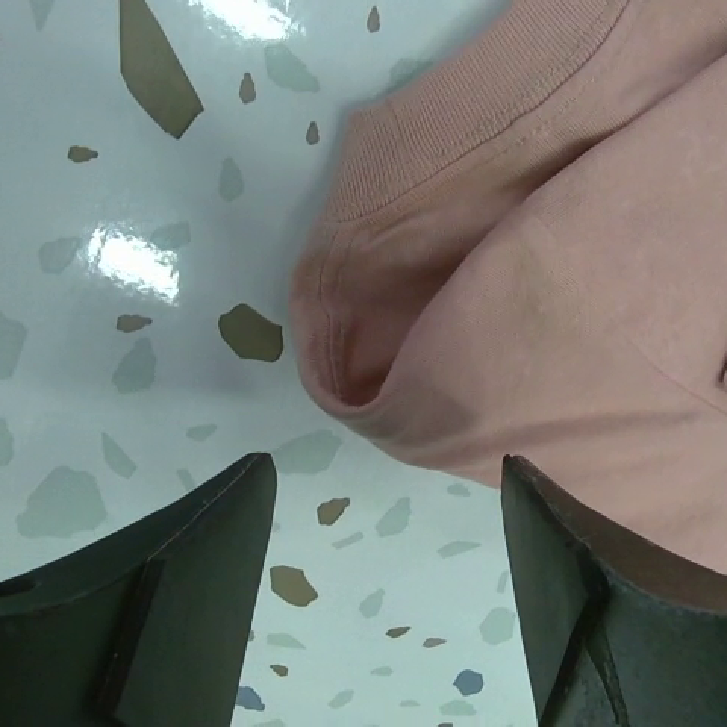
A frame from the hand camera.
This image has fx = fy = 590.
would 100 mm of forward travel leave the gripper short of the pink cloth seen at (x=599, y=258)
no
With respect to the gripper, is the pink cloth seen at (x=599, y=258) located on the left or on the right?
right
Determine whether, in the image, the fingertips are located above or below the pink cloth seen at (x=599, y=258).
below
